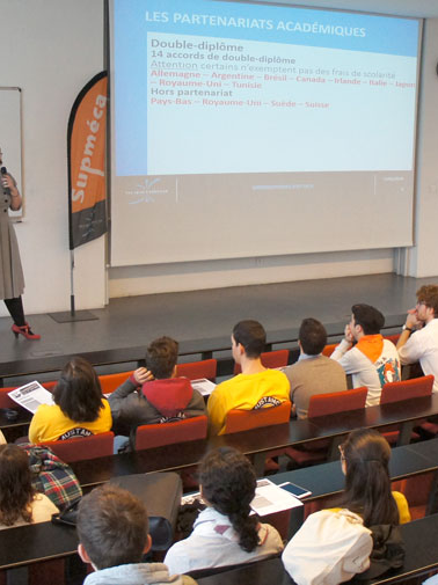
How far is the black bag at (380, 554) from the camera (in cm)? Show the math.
Opposite edges: (387, 525), (368, 581)
Physical size: about 17.4 cm
Size in the image = sqrt((387 - 368)^2 + (581 - 525)^2) = 59 px
Focal length: about 710 px
Distance = focal length * physical size / size in the image = 710 * 17.4 / 59 = 209.4 cm
